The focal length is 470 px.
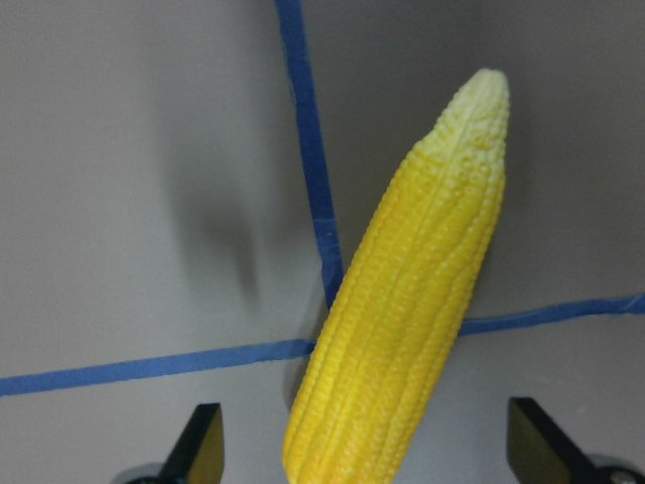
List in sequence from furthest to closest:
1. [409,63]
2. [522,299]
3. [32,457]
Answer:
[32,457], [522,299], [409,63]

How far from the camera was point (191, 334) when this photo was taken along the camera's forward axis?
0.224m

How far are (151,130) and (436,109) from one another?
12.2 cm

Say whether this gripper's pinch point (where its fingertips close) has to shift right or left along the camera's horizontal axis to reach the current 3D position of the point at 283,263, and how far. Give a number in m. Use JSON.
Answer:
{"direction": "left", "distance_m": 0.032}

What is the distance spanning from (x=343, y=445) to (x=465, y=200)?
0.106 meters

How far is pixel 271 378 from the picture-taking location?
229 millimetres

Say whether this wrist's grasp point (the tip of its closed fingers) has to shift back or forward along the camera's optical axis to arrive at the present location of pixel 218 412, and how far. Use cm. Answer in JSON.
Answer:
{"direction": "back", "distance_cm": 1.9}

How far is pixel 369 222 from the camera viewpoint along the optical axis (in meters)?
0.209

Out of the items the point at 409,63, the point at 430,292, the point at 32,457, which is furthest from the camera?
the point at 32,457

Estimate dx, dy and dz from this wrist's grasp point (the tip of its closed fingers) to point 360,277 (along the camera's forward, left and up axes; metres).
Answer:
(0.020, -0.001, 0.044)

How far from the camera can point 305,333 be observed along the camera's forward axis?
0.223 metres

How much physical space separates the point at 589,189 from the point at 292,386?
0.164 metres

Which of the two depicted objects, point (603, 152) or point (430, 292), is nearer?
point (430, 292)

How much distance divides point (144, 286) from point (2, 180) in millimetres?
77

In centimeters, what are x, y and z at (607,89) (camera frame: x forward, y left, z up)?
(19.5, -11.8, 6.5)

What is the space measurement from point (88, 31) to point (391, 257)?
0.155 metres

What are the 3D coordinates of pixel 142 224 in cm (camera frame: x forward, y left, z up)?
(21.2, 8.3, 0.9)

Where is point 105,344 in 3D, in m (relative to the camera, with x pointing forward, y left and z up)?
(0.226, 0.107, -0.049)

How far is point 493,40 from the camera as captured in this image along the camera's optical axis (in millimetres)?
191

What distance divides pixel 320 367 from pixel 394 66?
128 mm

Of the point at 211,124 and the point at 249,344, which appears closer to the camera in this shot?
the point at 211,124

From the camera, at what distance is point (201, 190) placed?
208 millimetres

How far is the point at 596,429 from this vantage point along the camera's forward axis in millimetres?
234

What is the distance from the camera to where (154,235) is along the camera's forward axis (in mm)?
213

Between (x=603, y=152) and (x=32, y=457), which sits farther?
(x=32, y=457)

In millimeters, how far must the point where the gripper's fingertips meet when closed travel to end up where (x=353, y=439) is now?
30

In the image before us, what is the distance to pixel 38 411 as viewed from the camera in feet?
0.773
